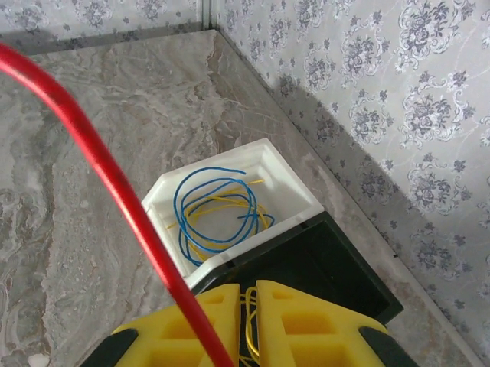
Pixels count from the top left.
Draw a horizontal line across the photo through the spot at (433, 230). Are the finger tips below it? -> yes
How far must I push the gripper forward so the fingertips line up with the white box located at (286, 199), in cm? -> 26.0 centimetres
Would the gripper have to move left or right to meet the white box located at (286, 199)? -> right
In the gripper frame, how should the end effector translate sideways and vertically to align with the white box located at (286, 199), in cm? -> right: 5.1 centimetres and down: 10.4 centimetres
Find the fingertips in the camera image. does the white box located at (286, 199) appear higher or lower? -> higher
